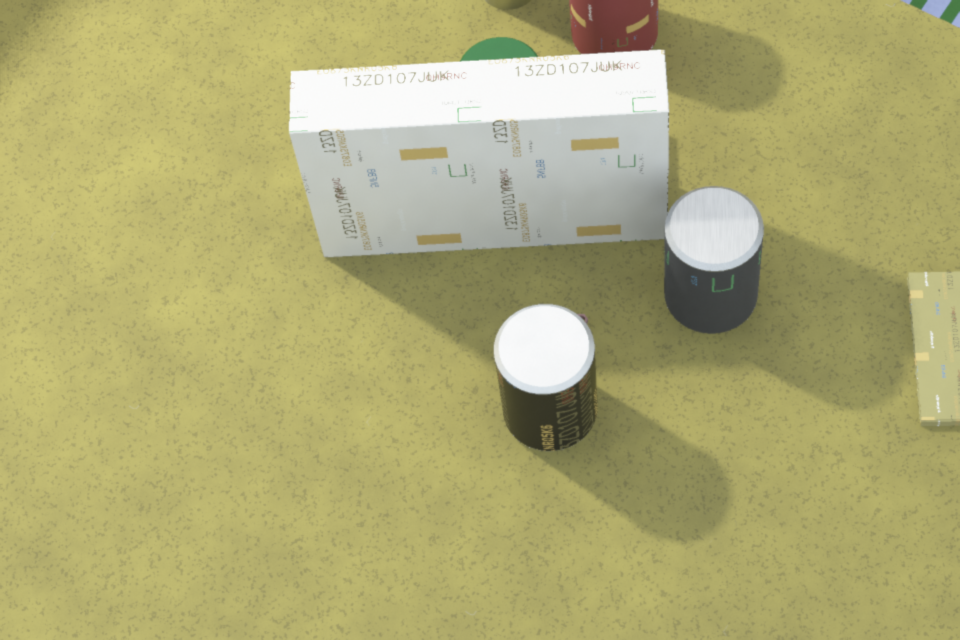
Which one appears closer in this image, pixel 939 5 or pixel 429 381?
pixel 429 381

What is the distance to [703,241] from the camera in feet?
5.159

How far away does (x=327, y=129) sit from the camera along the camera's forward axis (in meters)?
1.551

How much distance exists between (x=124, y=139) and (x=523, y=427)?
1.485 ft

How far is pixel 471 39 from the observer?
71.18 inches

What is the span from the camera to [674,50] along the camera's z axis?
1787mm

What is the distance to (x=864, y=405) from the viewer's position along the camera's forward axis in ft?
5.318

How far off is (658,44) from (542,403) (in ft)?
1.316

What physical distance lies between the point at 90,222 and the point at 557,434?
447 mm

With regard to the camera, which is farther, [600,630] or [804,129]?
[804,129]

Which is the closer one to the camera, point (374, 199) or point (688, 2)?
point (374, 199)

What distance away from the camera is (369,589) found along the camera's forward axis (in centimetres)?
158.0

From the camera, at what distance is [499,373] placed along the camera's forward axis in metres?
1.545

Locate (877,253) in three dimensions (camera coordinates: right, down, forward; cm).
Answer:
(31.8, -5.3, 168.2)

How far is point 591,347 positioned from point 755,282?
160mm

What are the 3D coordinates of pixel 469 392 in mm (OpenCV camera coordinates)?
(-8, 57, 1651)

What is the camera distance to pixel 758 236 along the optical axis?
61.91 inches
